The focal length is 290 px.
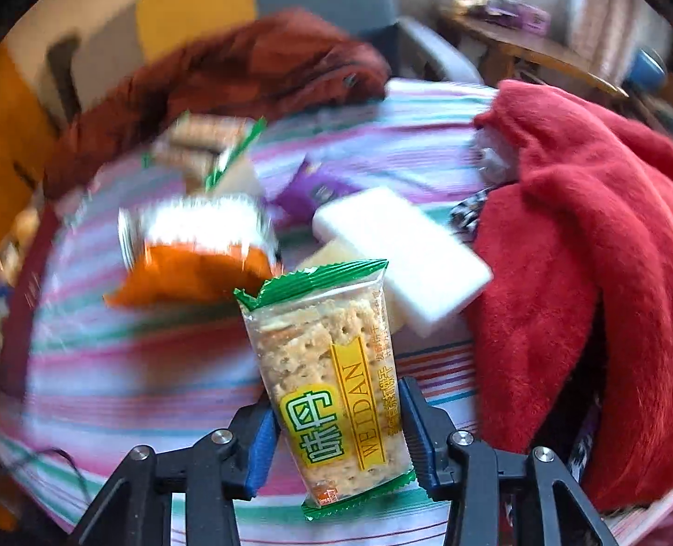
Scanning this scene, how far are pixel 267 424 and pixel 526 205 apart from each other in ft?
0.618

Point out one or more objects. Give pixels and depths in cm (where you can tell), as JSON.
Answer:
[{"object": "red towel", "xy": [597, 260]}, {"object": "clear cracker packet", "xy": [333, 381]}, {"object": "brown jacket", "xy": [249, 74], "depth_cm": 26.0}, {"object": "yellow sponge", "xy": [333, 255], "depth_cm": 15.2}, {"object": "white block", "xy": [402, 251], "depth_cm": 15.1}, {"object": "green-edged wafer packet", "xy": [203, 144], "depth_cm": 17.6}]

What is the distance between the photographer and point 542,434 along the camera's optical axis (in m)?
0.092

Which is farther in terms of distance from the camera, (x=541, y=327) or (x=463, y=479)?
(x=541, y=327)

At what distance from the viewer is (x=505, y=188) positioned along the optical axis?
178 millimetres

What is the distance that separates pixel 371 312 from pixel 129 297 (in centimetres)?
13.8

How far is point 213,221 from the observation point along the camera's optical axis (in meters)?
0.152

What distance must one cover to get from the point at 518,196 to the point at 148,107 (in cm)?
45.6

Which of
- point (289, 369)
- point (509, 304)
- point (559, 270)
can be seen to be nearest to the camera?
point (289, 369)

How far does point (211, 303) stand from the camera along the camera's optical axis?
0.190 m

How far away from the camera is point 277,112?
27.1 centimetres

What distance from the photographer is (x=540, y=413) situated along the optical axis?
9.2 centimetres

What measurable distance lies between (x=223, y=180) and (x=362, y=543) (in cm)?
24.6

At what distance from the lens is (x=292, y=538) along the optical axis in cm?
10.8

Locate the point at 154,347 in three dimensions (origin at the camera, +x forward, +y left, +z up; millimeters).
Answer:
(178, 137, -52)

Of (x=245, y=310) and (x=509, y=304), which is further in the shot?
(x=509, y=304)

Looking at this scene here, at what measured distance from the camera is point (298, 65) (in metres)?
0.263

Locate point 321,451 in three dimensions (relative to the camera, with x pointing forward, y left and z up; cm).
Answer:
(9.0, 0.6, -6.5)
